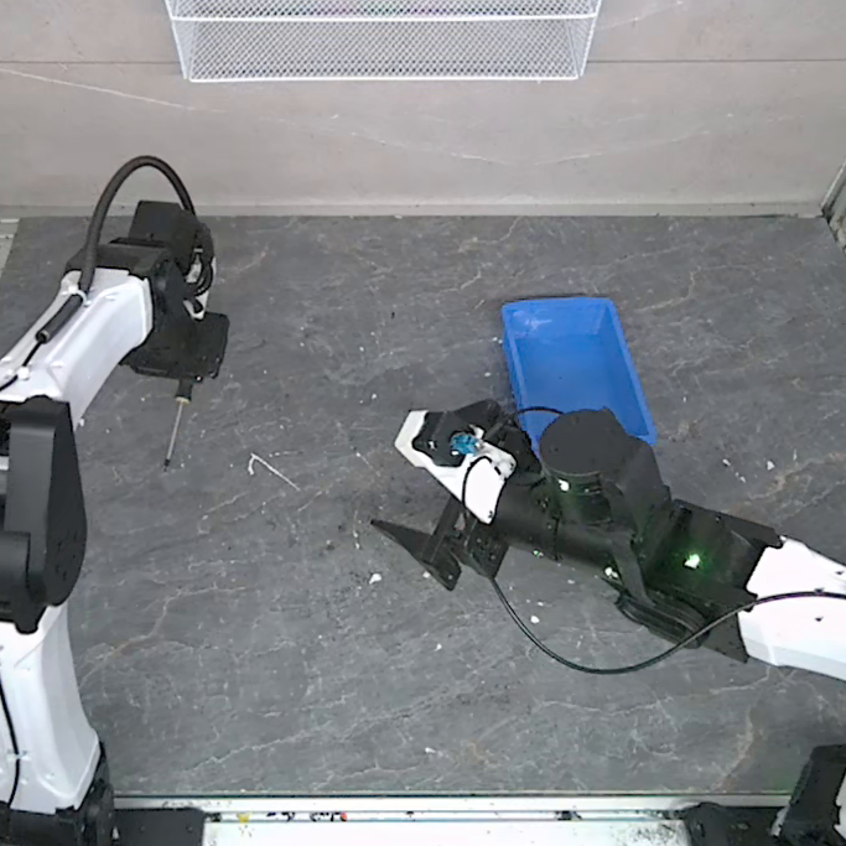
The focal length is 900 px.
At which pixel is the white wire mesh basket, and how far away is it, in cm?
(444, 10), 90.1 cm
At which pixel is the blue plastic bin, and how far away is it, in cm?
(574, 356), 107.6 cm
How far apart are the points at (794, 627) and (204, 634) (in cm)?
55.4
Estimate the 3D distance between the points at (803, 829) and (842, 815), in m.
0.042
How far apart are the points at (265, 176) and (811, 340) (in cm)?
73.0
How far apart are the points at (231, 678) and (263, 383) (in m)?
0.333
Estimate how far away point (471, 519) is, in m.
0.654
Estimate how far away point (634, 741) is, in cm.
81.3
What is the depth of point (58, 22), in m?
1.050
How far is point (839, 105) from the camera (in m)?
1.150
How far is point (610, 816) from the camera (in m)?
0.785
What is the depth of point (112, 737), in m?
0.815
